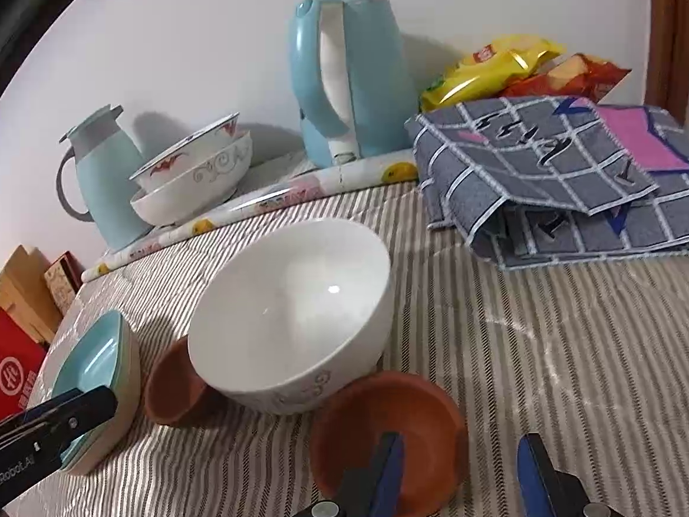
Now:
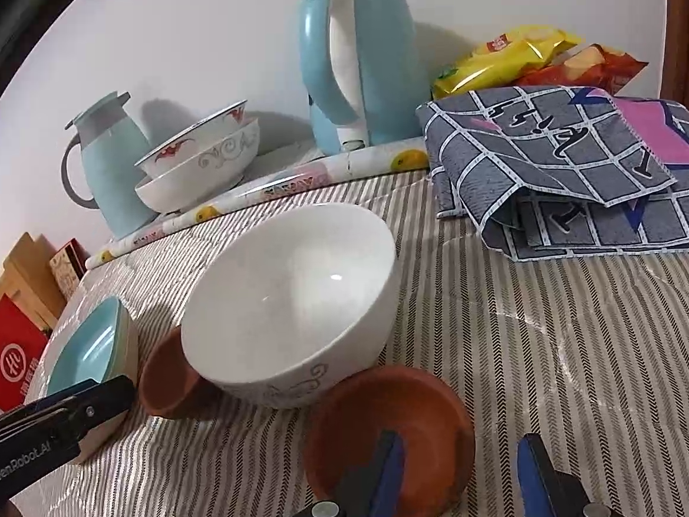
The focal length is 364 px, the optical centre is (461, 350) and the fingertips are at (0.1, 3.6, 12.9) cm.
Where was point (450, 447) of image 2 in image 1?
[446, 448]
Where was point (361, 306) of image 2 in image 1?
[358, 317]
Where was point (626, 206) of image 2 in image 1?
[608, 213]
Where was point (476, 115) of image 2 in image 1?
[463, 128]
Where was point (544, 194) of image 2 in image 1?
[529, 205]
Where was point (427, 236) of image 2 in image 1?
[419, 247]
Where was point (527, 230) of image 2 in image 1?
[514, 239]
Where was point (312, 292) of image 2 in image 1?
[308, 305]
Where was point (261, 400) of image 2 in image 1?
[266, 407]
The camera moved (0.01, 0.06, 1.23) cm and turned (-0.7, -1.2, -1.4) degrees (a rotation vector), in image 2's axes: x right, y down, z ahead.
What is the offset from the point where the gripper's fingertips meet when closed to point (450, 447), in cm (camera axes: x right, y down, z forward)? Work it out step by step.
Same point in image 1: (446, 448)
Lens distortion: small
Without the rotation = (446, 448) rotated by (0.7, 1.2, 1.4) degrees = (451, 443)
Disparity in y = 443 - 447 = -4 px, too small to triangulate
Depth ~ 14.3 cm
Right of the camera = (x - centre x) * depth / focal length = (450 - 461) * 14.3 / 364 = -0.4 cm
Down from the camera = (y - centre y) * depth / focal length = (447 - 350) * 14.3 / 364 = 3.8 cm
From the fingertips = (right, down, depth) - fingertips = (-0.4, 3.8, 14.3) - (0.1, 3.6, 12.9) = (-0.5, 0.2, 1.4) cm
If I closed now, would that point be between the fingertips? maybe
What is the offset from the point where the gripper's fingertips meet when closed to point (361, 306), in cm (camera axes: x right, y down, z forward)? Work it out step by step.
Same point in image 1: (358, 317)
Lens distortion: small
Without the rotation = (358, 317) rotated by (0.7, 1.2, 1.4) degrees = (367, 310)
Disparity in x = 367 - 361 = 6 px, too small to triangulate
Depth ~ 18.7 cm
Right of the camera ~ -5.3 cm
Down from the camera ~ -2.3 cm
From the fingertips = (right, down, depth) - fingertips = (-5.3, -2.3, 18.7) - (0.1, 3.6, 12.9) = (-5.4, -5.9, 5.8) cm
If I closed now, would that point be between the fingertips? no
